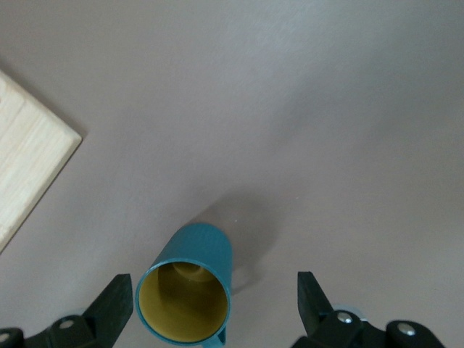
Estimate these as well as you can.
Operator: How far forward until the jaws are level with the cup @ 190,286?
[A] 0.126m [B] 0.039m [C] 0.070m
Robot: [A] 0.126m
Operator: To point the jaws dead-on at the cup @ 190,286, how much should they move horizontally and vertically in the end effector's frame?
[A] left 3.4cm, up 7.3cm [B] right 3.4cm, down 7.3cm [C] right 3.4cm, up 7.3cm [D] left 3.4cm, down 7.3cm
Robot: [D] left 3.4cm, down 7.3cm
